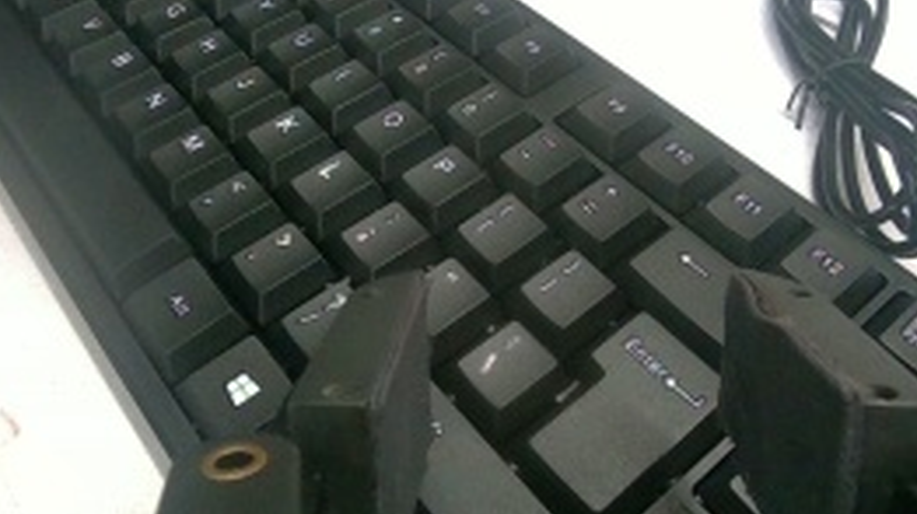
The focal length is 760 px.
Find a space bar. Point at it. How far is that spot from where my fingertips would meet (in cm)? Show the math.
Where the fingertips would meet: at (569, 333), depth ≈ 11.2 cm
Space bar: at (120, 229), depth ≈ 15.6 cm
Forward = object depth - fingertip depth = 15.6 - 11.2 = 4.4 cm
Right of the fingertips ≈ -8.9 cm
Down from the fingertips ≈ -1.9 cm
Total distance = √(forward² + right² + down²) = √(4.4² + (-8.9)² + (-1.9)²) = 10.1 cm
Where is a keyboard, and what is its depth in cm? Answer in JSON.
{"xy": [281, 117], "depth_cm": 17.1}
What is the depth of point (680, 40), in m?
0.22
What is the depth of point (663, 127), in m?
0.17
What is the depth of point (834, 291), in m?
0.14
